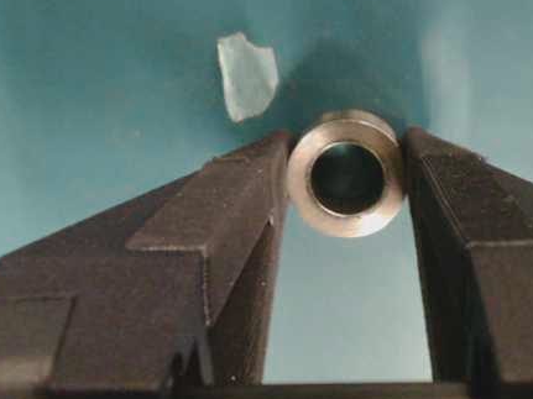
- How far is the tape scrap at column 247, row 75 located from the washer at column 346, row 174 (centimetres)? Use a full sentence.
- The Euclidean distance from the tape scrap at column 247, row 75 to the washer at column 346, row 174 measures 3.2 centimetres.
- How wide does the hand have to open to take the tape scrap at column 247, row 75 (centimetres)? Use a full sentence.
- The real width of the tape scrap at column 247, row 75 is roughly 1.2 centimetres.
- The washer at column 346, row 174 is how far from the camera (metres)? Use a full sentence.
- The washer at column 346, row 174 is at a depth of 0.176 metres.
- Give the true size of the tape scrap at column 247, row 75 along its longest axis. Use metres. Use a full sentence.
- At its longest, the tape scrap at column 247, row 75 measures roughly 0.018 metres.
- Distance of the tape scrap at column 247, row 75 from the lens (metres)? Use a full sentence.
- The camera is separated from the tape scrap at column 247, row 75 by 0.167 metres.
